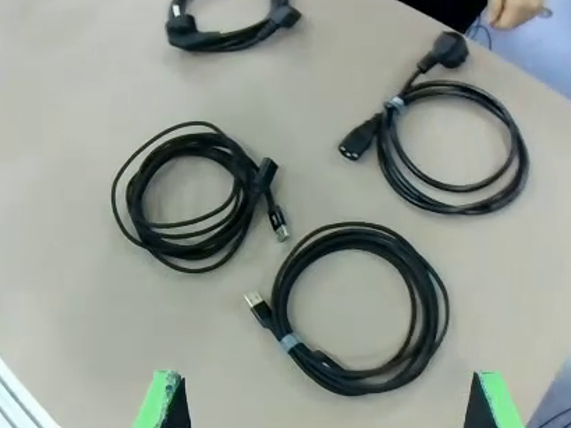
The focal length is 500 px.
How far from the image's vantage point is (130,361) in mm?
432

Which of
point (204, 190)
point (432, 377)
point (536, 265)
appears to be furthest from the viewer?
point (204, 190)

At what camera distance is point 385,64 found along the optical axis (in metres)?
0.540

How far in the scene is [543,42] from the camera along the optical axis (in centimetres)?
165.9

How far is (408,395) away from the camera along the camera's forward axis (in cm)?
40.0

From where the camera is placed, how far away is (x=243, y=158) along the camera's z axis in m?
0.490

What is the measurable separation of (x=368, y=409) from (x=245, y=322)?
0.431ft

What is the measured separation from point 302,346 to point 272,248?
0.100 m

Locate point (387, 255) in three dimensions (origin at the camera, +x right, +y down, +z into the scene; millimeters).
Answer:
(92, 37, 446)

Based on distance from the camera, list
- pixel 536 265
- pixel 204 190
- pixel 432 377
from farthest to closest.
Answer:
pixel 204 190
pixel 536 265
pixel 432 377

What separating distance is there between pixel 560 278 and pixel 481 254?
8.4 cm

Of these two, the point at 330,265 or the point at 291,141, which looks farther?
the point at 291,141

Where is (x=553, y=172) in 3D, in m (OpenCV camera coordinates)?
(0.278, -0.048, 0.473)

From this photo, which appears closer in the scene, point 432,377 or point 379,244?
point 432,377

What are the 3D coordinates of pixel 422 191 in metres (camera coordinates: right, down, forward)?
(0.132, -0.023, 0.475)

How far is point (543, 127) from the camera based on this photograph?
49.4 cm

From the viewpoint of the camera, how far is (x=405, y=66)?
537 mm

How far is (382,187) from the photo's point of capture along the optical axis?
480 mm

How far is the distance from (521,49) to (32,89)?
1.659 metres

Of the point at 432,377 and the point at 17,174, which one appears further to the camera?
the point at 17,174

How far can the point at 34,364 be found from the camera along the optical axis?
0.438 metres

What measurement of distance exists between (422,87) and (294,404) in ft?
1.134

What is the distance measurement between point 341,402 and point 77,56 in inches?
20.36
